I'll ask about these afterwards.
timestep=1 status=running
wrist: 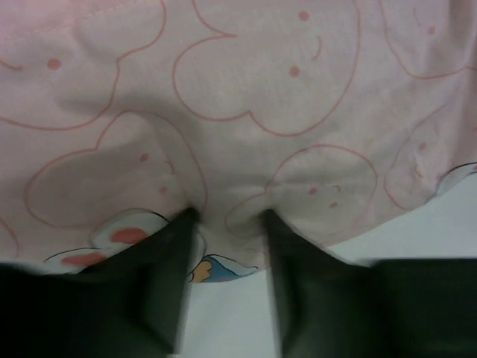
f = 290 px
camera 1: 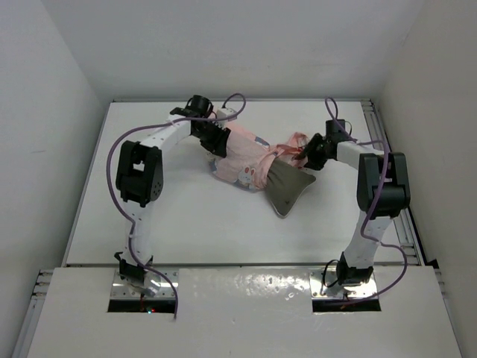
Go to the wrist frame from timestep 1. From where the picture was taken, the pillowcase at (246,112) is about 5.1 inches away.
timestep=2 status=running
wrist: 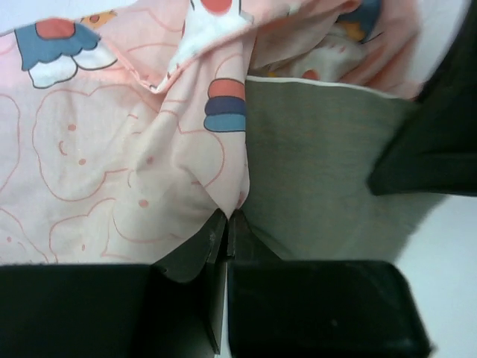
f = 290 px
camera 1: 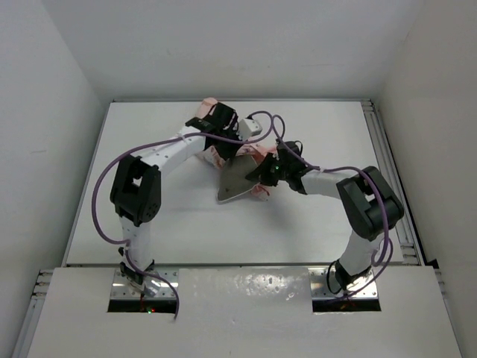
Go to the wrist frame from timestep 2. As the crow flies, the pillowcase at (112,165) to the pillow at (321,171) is 5.0 inches.
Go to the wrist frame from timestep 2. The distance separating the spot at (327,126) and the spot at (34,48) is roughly 7.8 inches.
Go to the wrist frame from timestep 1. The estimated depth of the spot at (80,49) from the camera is 4.5 inches.
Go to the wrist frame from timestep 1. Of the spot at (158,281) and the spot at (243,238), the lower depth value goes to the spot at (158,281).
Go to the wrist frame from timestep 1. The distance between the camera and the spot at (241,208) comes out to 5.6 inches.
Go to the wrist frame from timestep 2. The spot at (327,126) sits 6.2 inches from the camera.
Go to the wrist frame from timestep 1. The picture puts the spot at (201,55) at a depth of 4.8 inches.
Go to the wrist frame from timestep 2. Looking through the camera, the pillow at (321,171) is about 6.4 inches away.
